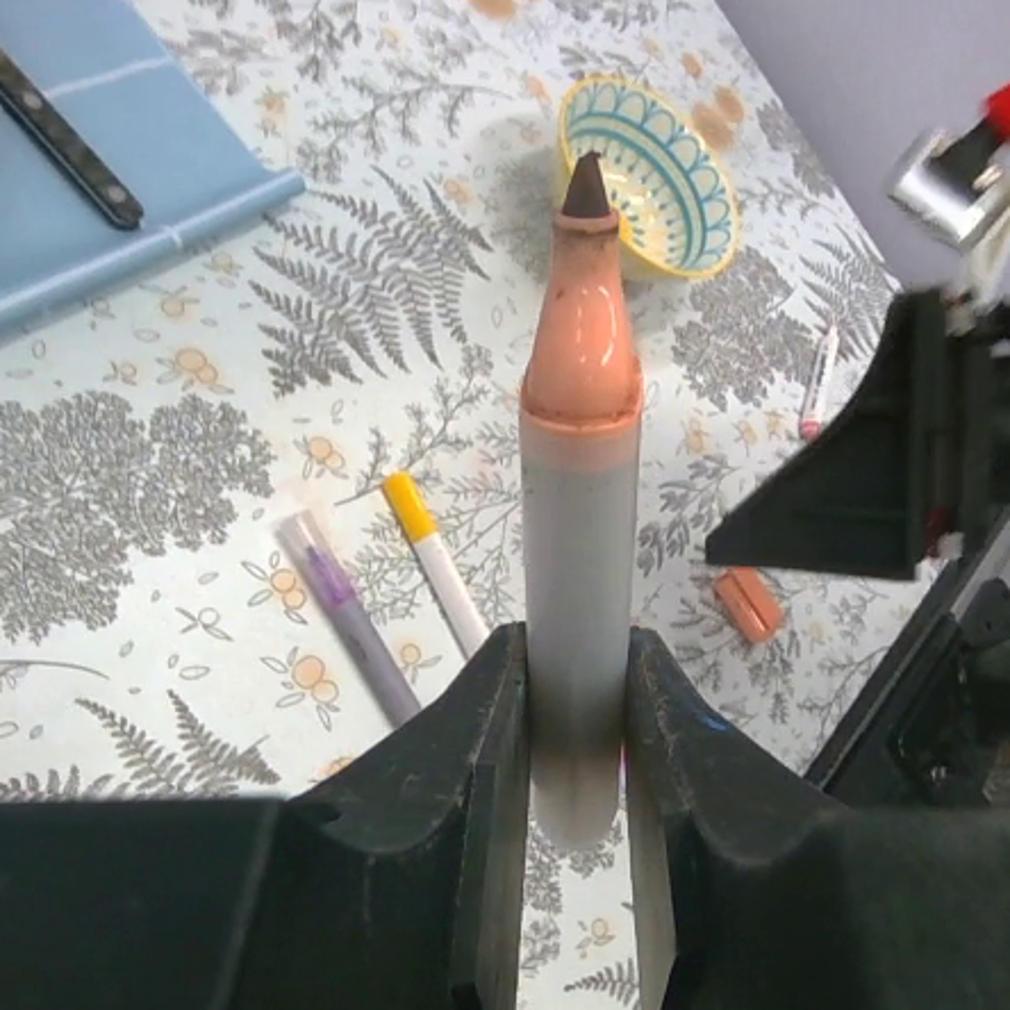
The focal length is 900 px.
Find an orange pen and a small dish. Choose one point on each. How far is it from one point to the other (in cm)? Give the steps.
Orange pen: at (583, 419), depth ≈ 9.8 cm
Small dish: at (653, 169), depth ≈ 52.3 cm
Offset across the image ≈ 20.8 cm
Depth offset = 52.3 - 9.8 = 42.5 cm
Distance = √(offset across the image² + depth offset²) = √(20.8² + 42.5²) = 47.3 cm
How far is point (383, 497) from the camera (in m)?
0.382
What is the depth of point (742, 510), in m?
0.326
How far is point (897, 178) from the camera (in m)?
0.313
